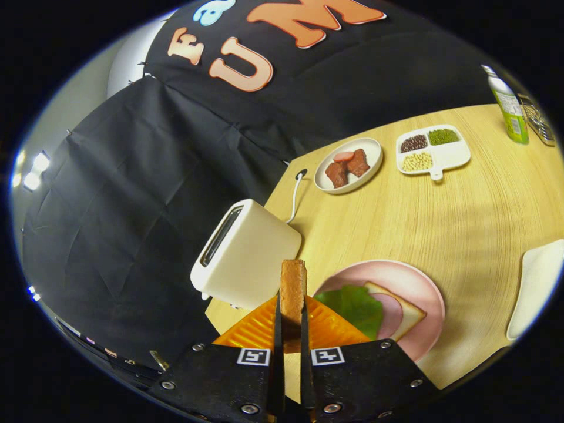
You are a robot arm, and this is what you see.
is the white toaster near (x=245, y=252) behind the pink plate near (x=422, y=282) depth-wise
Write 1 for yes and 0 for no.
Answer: 1
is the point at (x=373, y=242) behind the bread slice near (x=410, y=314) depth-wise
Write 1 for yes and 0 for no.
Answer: 1
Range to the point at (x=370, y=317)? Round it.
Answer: 19 cm
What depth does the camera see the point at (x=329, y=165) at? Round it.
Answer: 53 cm
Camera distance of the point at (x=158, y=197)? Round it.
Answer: 79 cm
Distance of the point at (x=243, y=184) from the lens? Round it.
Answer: 106 cm
